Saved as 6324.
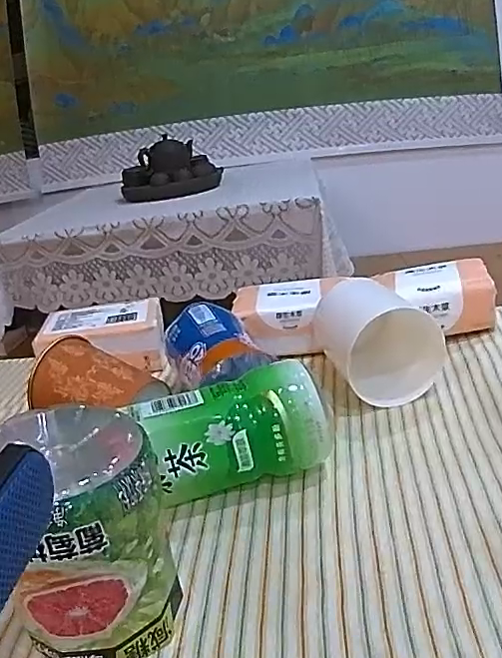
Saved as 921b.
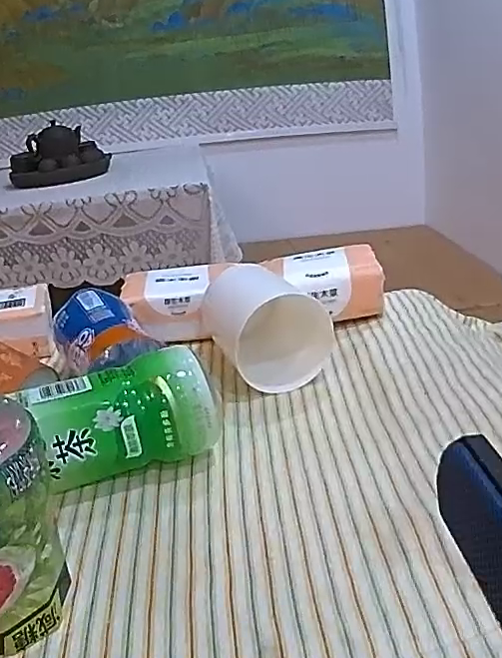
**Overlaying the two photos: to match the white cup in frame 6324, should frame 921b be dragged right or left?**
right

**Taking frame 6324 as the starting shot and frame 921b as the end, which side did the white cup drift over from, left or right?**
right

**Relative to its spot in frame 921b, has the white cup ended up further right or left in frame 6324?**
right

